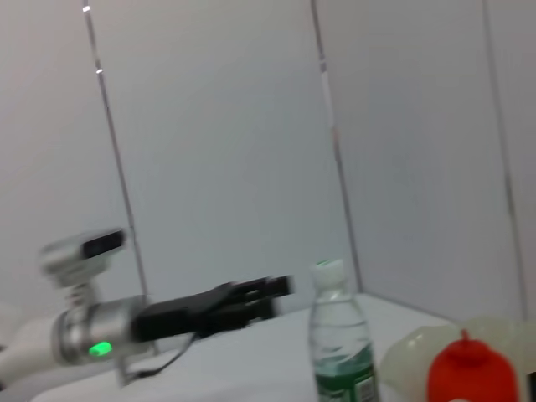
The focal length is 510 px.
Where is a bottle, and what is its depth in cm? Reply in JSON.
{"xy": [340, 343], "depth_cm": 46.2}
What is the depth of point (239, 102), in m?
0.914
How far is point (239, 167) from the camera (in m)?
0.914
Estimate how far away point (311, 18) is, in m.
0.962
